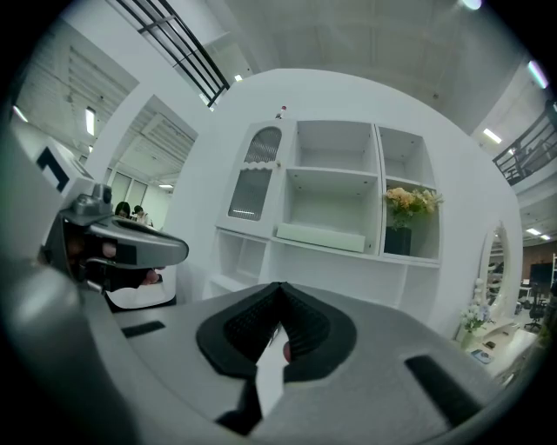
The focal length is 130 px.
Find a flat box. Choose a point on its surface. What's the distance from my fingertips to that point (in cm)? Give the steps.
Where the fingertips would meet: pixel (272, 280), depth ≈ 10.7 cm
Flat box: pixel (321, 237), depth ≈ 44.8 cm
Forward = object depth - fingertip depth = 44.8 - 10.7 = 34.1 cm
Right of the fingertips ≈ 15.3 cm
Down from the fingertips ≈ 1.2 cm
Distance = √(forward² + right² + down²) = √(34.1² + 15.3² + 1.2²) = 37.4 cm
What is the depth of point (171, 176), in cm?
292.0
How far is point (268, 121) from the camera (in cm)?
65.9
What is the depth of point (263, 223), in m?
0.520
